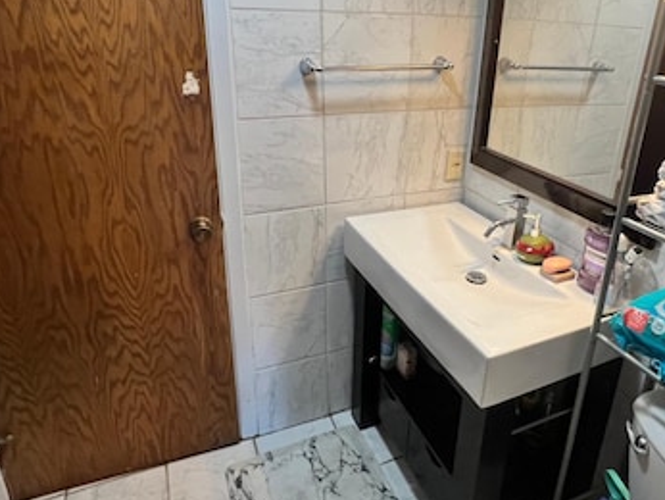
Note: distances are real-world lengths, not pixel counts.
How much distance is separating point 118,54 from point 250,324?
91 centimetres

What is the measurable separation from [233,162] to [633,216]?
3.54 ft

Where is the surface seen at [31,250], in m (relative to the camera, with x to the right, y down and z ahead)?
(-0.79, -0.01, 1.47)

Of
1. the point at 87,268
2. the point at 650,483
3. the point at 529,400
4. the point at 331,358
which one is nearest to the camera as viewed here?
the point at 650,483

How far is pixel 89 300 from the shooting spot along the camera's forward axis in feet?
5.17

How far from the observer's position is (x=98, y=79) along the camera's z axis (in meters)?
1.32

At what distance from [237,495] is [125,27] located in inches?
57.5

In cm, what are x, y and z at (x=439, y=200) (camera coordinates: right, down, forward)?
(40, -19, 178)

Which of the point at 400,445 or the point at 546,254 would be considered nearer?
the point at 546,254

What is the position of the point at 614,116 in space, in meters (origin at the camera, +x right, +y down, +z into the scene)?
(0.71, -0.34, 1.17)

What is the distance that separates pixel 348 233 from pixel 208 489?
97 cm

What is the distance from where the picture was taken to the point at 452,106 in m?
1.63

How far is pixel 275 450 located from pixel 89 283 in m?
0.89

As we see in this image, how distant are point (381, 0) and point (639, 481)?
53.5 inches

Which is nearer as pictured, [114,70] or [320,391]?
[114,70]

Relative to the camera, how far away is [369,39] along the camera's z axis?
145cm

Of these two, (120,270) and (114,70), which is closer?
(114,70)

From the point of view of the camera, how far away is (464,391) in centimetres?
114

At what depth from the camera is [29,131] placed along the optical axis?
4.37ft

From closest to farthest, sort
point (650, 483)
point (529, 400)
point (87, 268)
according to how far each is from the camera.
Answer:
point (650, 483), point (529, 400), point (87, 268)

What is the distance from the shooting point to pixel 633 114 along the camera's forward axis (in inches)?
43.3

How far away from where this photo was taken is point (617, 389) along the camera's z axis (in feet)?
4.22

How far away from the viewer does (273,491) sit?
179 cm
